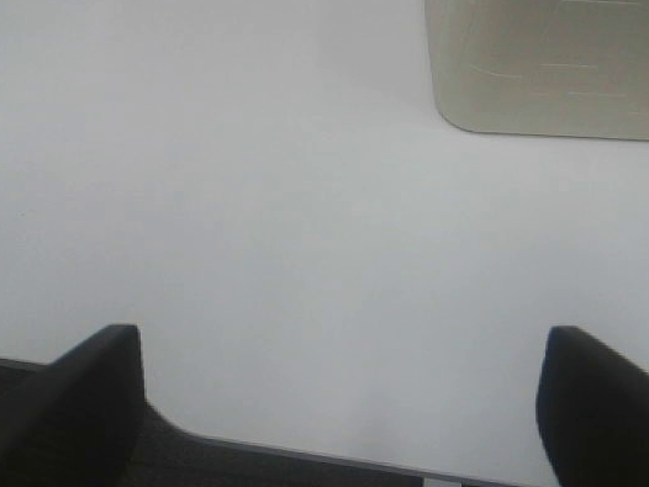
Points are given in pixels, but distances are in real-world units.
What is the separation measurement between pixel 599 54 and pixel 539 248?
12.5cm

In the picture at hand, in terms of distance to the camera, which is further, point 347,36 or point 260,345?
point 347,36

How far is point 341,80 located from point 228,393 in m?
0.25

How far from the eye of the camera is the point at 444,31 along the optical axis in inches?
15.45

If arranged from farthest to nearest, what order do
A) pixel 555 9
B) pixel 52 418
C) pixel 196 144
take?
pixel 196 144 > pixel 555 9 > pixel 52 418

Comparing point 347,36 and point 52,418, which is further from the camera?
point 347,36

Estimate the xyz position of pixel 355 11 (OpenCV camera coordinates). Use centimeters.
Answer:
(2.6, -19.4, 50.7)

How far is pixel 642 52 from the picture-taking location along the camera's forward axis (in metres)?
0.35

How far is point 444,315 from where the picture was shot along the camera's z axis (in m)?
0.38

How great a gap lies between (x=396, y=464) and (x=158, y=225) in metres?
0.21

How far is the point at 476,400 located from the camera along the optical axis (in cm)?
35.3

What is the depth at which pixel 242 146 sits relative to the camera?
0.44 meters

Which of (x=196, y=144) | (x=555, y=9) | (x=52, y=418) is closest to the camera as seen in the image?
(x=52, y=418)

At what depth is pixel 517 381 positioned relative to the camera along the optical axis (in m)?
0.36

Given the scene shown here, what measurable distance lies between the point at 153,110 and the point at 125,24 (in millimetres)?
96

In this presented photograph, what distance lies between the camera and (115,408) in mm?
108

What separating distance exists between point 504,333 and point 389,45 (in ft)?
0.82

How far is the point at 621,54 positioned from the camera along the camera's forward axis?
0.36 m

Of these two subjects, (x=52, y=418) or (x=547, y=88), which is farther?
(x=547, y=88)

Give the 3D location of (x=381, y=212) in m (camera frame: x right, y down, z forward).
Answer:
(0.039, -0.021, 0.413)

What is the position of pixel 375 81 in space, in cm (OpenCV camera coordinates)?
(4.0, -12.5, 47.0)

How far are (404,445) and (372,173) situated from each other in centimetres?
18.1

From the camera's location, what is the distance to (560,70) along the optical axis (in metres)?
0.37
